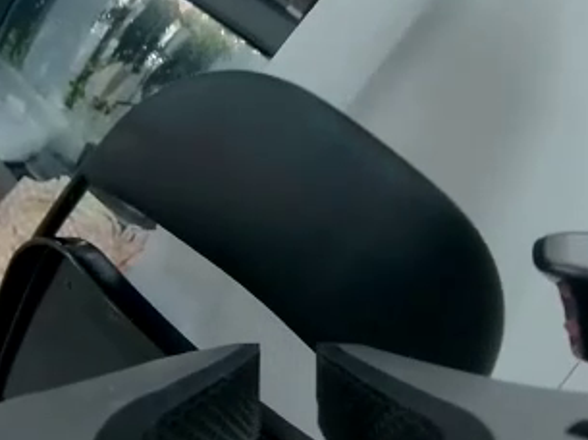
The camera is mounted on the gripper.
The real width of the backrest at [253, 170] is roughly 17.6 cm.
From the viewpoint of this photo, the backrest at [253, 170] is 25.3 cm away.
